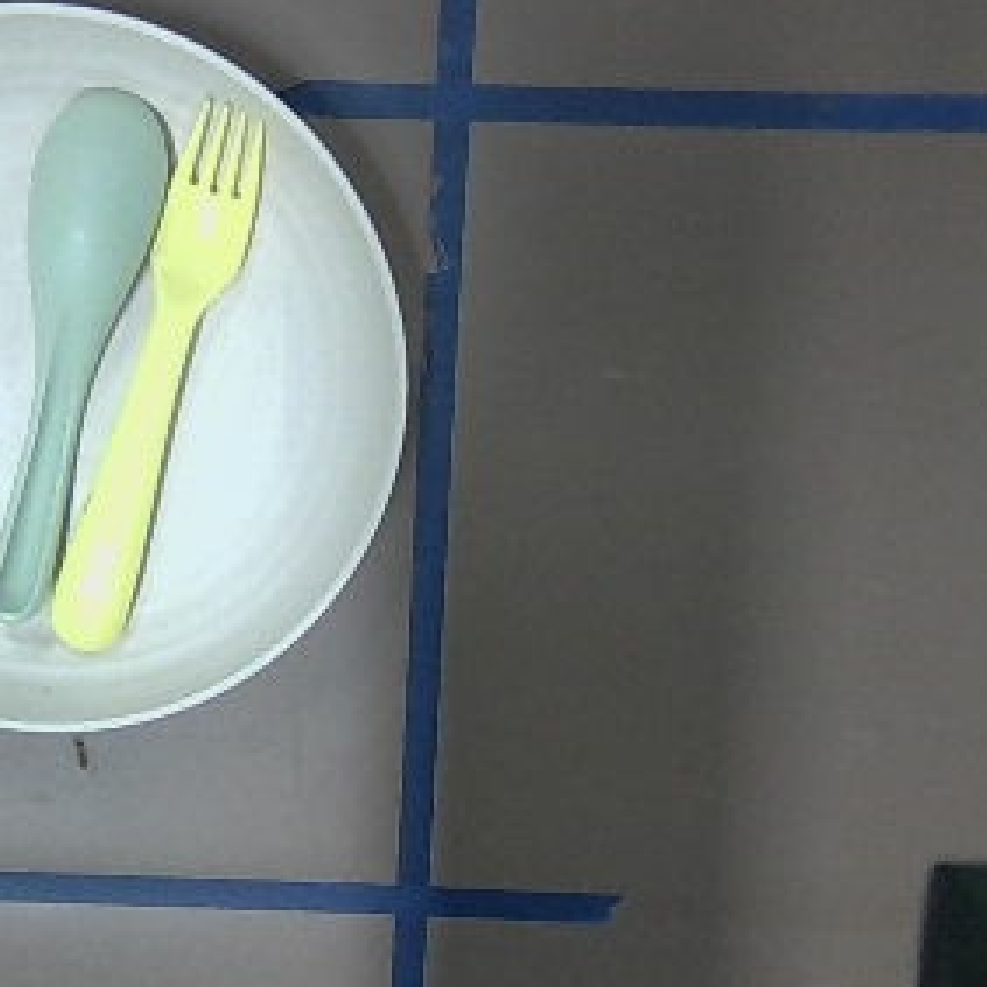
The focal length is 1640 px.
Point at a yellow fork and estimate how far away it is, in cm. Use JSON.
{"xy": [204, 222], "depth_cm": 43.9}
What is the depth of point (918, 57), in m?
0.433
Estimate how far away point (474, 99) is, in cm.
44.1
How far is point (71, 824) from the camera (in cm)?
49.3
